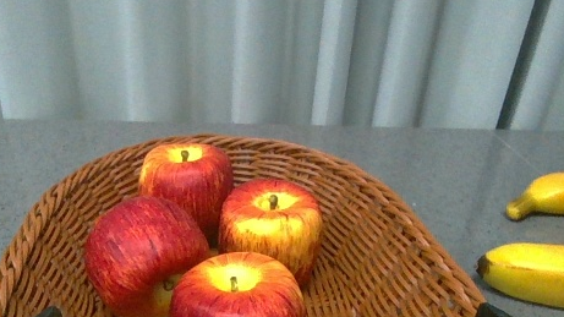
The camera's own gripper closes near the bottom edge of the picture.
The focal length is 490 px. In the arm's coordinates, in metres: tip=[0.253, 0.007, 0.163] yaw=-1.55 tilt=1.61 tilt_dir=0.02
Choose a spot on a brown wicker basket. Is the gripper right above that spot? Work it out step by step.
Brown wicker basket: at (400, 216)
Where the gripper would land: below the image
Error right in the image ≈ 0.108 m
Error up in the image ≈ 0.184 m
Image right, in the arm's axes = (cos(yaw), sin(yaw)) = (cos(-1.55), sin(-1.55)) = (0.021, -1.000)
Image up, in the arm's axes = (-sin(yaw), cos(yaw)) = (1.000, 0.021)
Move = error right × image right + error up × image up = 0.108 × (0.021, -1.000) + 0.184 × (1.000, 0.021) = (0.186, -0.104) m
New position = tip + move = (0.253, 0.007) + (0.186, -0.104) = (0.439, -0.097) m
Distance to move = √(0.186² + (-0.104)²) = 0.213 m
Lined up (within 0.02 m)? 0.213 ≥ 0.02, so no
